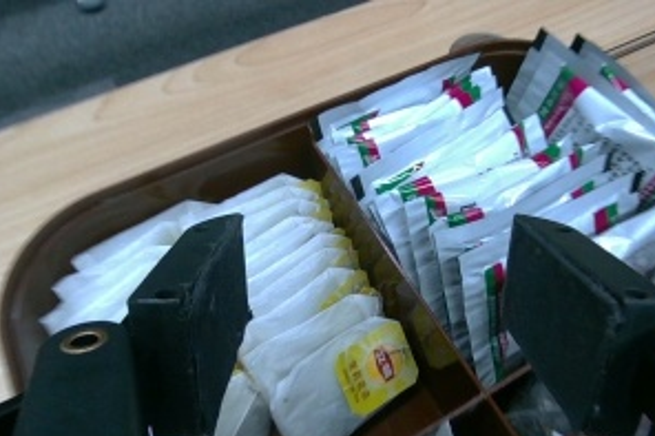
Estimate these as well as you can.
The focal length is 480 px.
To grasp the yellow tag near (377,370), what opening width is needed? Something like 3.1 centimeters.
